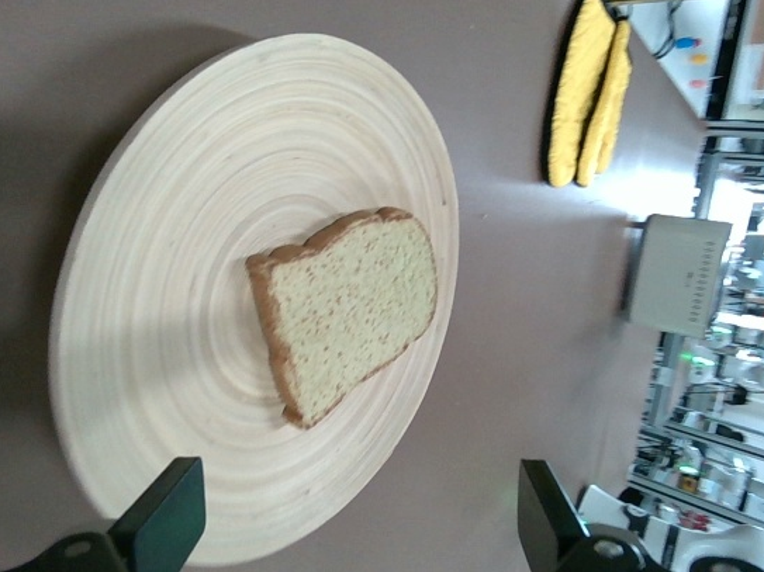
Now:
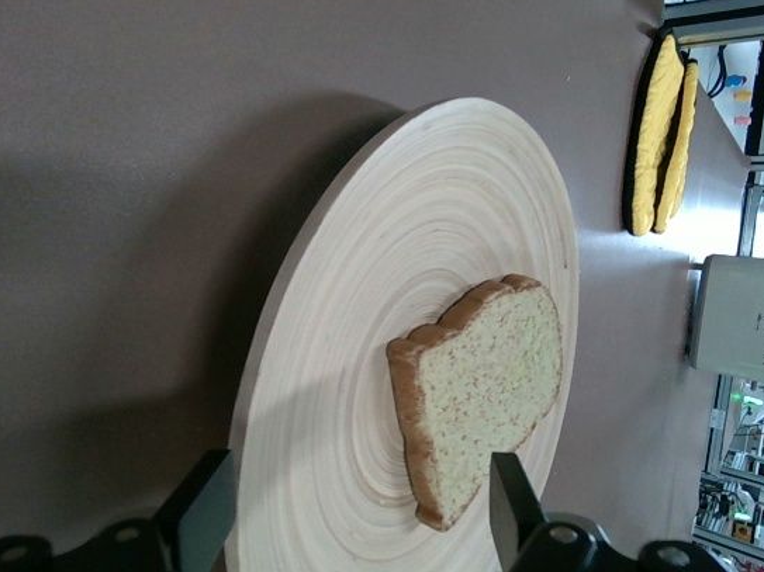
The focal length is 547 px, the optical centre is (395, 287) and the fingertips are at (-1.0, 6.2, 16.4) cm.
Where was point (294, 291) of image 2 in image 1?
[115, 190]
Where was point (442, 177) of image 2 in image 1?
[296, 108]
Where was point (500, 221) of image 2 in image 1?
[370, 155]
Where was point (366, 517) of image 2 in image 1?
[226, 410]
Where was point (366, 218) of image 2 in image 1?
[204, 137]
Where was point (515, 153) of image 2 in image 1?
[378, 91]
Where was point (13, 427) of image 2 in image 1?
out of view
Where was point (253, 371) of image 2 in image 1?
[72, 257]
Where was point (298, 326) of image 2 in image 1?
[128, 226]
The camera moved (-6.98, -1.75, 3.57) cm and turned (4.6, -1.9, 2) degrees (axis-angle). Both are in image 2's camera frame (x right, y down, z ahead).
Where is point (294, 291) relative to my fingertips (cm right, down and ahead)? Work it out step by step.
In image 1: (115, 190)
Lens distortion: small
With the camera's turn undone = (115, 190) rotated by (-4.6, 1.9, -2) degrees = (138, 245)
Disparity in x = 138 − 294 = -156 px
Pixels from centre = 138 − 395 = -257 px
Depth = (focal length × move right − pixels from centre × move ahead) / disparity = (547 × (-6.98) − (-257) × 3.57) / (-156) = (-3818.06 − (-917.49)) / (-156) = -2900.57 / (-156) = 18.6 cm
Right of the camera = (x − centre x) × depth / focal length = (294 − 395) × 18.6 / 547 = -3.4 cm
Down from the camera = (y − centre y) × depth / focal length = (291 − 287) × 18.6 / 547 = 0.1 cm
From the fingertips = (right, down, depth) − fingertips = (-3.4, 0.1, 18.6) − (-1.0, 6.2, 16.4) = (-2.4, -6.1, 2.2) cm
Would the fingertips close on that exact spot? no
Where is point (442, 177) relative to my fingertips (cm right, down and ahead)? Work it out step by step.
In image 1: (296, 108)
Lens distortion: small
With the camera's turn undone = (296, 108) rotated by (-4.6, 1.9, -2) degrees = (311, 159)
Disparity in x = 311 − 442 = -131 px
Pixels from centre = 311 − 395 = -84 px
Depth = (focal length × move right − pixels from centre × move ahead) / disparity = (547 × (-6.98) − (-84) × 3.57) / (-131) = (-3818.06 − (-299.88)) / (-131) = -3518.18 / (-131) = 26.9 cm
Right of the camera = (x − centre x) × depth / focal length = (442 − 395) × 26.9 / 547 = 2.3 cm
Down from the camera = (y − centre y) × depth / focal length = (177 − 287) × 26.9 / 547 = -5.4 cm
From the fingertips = (right, down, depth) − fingertips = (2.3, -5.4, 26.9) − (-1.0, 6.2, 16.4) = (3.3, -11.6, 10.5) cm
Would the fingertips close on that exact spot? no
